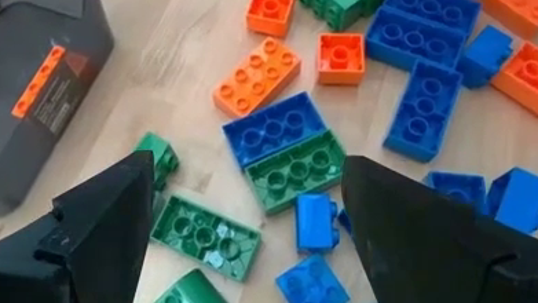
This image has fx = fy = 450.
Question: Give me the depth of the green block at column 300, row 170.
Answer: 30.4 cm

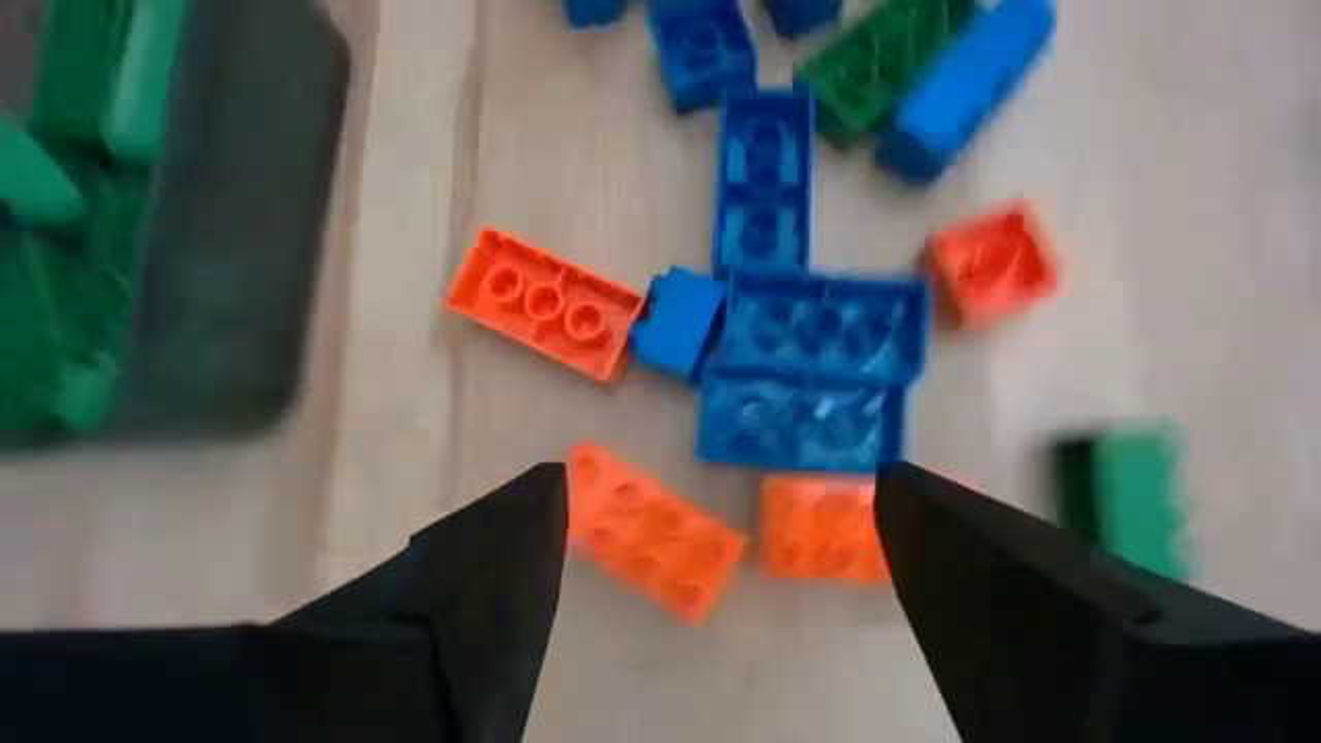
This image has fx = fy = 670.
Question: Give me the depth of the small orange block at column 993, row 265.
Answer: 21.0 cm

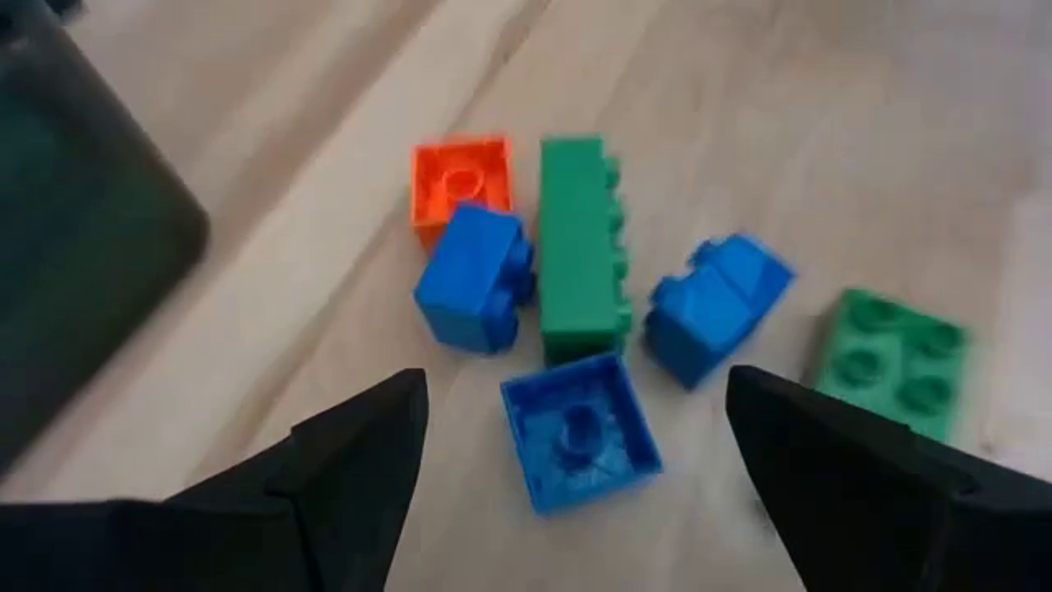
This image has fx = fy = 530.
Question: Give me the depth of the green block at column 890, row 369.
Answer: 13.2 cm

